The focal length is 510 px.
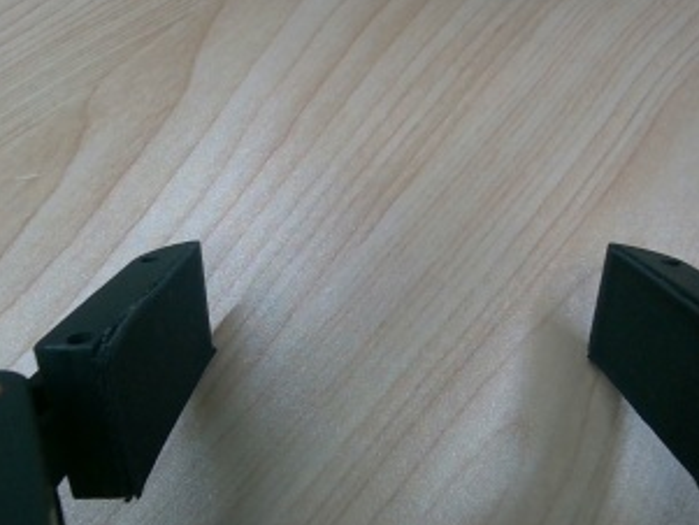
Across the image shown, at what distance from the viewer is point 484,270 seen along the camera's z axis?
0.111 metres

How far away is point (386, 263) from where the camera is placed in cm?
11.2

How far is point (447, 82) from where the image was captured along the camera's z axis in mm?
136

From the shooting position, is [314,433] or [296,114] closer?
[314,433]

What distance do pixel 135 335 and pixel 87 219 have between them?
0.064m

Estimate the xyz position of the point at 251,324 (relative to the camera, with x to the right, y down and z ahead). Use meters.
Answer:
(-0.021, 0.013, 0.107)

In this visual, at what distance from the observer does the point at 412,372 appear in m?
0.102

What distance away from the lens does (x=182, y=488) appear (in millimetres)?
93

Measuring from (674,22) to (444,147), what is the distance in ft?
0.281

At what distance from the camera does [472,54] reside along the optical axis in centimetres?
14.0

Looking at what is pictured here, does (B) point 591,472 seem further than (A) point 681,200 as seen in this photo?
No

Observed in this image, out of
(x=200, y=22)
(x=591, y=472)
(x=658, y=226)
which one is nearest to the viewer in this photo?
(x=591, y=472)

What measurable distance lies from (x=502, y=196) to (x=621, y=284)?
0.043 m

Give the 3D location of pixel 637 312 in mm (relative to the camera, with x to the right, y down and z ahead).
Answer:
(46, 8, 78)

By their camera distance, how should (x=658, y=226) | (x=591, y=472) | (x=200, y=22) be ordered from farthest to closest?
(x=200, y=22)
(x=658, y=226)
(x=591, y=472)

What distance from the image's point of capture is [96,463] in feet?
0.215

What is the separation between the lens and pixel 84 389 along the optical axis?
6.2 centimetres

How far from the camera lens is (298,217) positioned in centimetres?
11.8

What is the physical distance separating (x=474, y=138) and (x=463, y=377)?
0.061 meters

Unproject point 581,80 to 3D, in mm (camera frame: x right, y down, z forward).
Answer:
(63, -50, 135)

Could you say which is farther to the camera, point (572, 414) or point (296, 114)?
point (296, 114)

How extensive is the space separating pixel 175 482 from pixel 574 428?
0.077 metres
